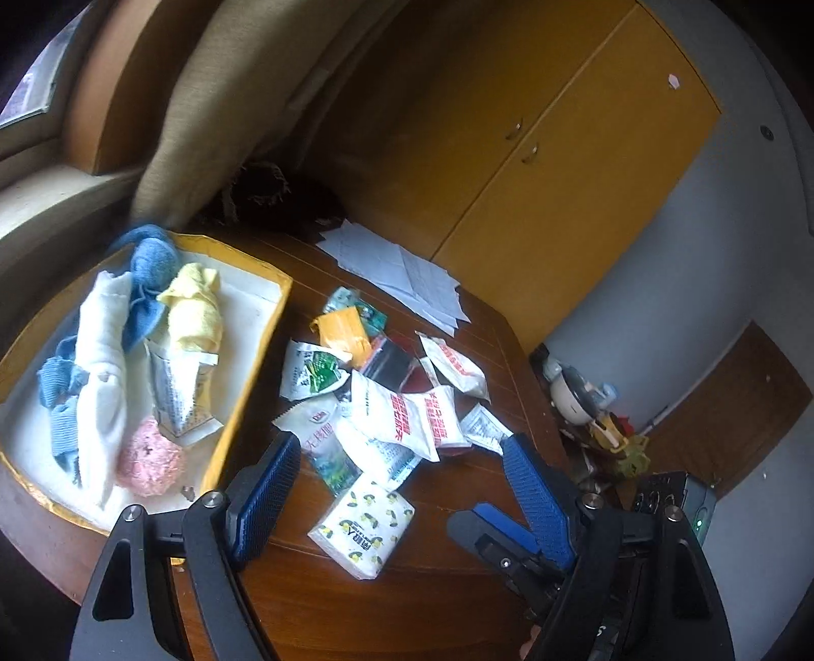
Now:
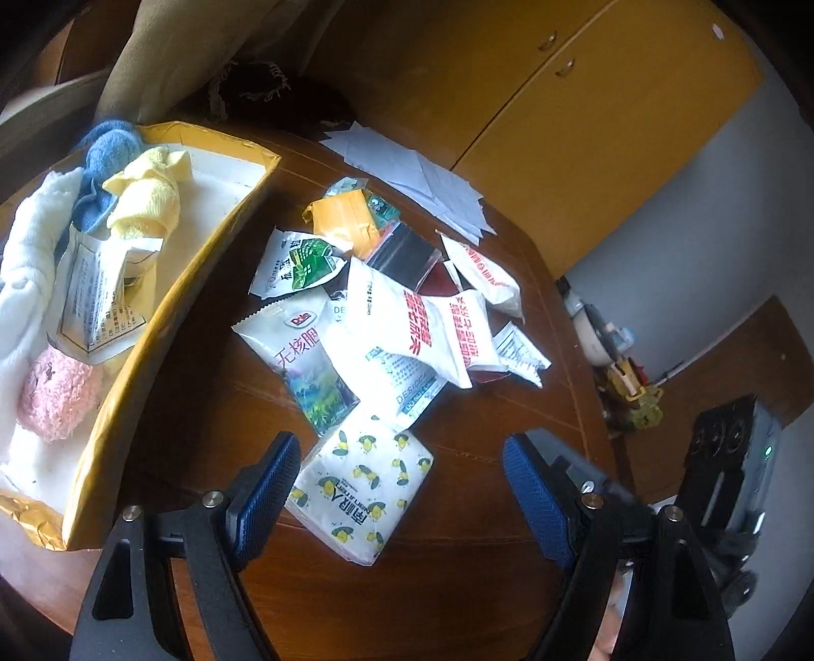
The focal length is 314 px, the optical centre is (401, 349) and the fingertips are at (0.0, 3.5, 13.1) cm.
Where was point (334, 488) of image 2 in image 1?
[349, 527]
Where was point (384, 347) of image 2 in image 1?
[377, 437]
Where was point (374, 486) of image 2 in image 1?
[375, 527]
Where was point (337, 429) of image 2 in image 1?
[348, 491]
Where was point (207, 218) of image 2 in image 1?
[238, 330]
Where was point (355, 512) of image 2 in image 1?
[363, 543]
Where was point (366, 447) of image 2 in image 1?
[368, 501]
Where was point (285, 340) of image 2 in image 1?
[310, 432]
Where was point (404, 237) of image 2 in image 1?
[390, 350]
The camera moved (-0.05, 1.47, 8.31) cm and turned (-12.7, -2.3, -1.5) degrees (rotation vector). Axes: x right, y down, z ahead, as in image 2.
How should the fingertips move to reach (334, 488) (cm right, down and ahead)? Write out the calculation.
Match in image 1: (349, 527)
Lens distortion: too large to triangulate
Estimated depth ≈ 12.5 cm
Right of the camera ≈ -2.9 cm
Down from the camera ≈ 6.0 cm
From the fingertips = (right, down, depth) - fingertips = (-2.9, 6.0, 12.5) - (0.0, 3.5, 13.1) = (-2.9, 2.5, -0.6) cm
If I closed now, would that point be between the fingertips? no
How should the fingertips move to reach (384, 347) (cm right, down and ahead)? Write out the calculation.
Match in image 1: (377, 437)
Lens distortion: too large to triangulate
Estimated depth ≈ 15.0 cm
Right of the camera = (x - centre x) × depth / focal length = (384 - 401) × 15.0 / 314 = -0.8 cm
Down from the camera = (y - centre y) × depth / focal length = (347 - 349) × 15.0 / 314 = -0.1 cm
From the fingertips = (right, down, depth) - fingertips = (-0.8, -0.1, 15.0) - (0.0, 3.5, 13.1) = (-0.8, -3.6, 1.9) cm
If I closed now, would that point be between the fingertips? no
